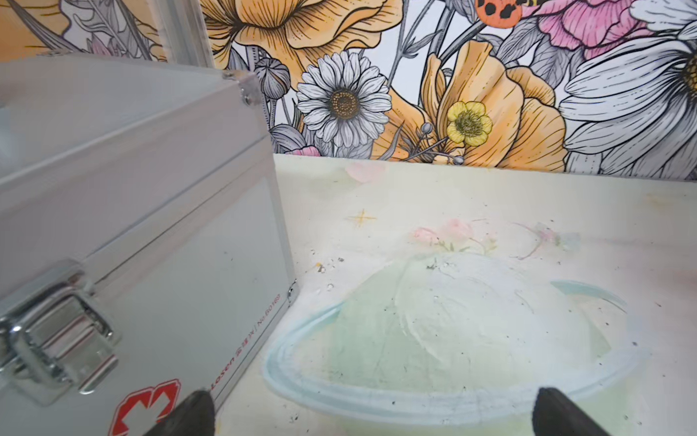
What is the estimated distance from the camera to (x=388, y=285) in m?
0.273

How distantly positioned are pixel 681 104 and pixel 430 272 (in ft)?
1.202

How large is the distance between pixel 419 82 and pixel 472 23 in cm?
8.2

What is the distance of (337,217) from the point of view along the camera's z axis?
35.2 cm

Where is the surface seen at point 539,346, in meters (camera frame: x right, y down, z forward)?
(0.133, 0.083, 0.217)

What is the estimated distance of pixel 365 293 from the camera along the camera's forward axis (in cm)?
26.9

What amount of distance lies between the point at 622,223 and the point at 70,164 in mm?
410

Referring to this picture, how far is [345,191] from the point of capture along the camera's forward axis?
1.271ft

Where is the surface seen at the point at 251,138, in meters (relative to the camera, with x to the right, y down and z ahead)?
(-0.051, -0.040, 0.187)

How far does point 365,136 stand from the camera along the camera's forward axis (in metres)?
0.466

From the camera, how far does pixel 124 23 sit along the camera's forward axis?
37.1cm

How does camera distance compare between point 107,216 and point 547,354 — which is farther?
point 547,354

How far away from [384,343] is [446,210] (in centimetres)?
16.7

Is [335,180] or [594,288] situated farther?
[335,180]

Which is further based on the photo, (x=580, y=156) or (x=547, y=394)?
(x=580, y=156)

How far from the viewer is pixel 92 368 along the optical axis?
4.73 inches

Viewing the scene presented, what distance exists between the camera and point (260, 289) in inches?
8.77
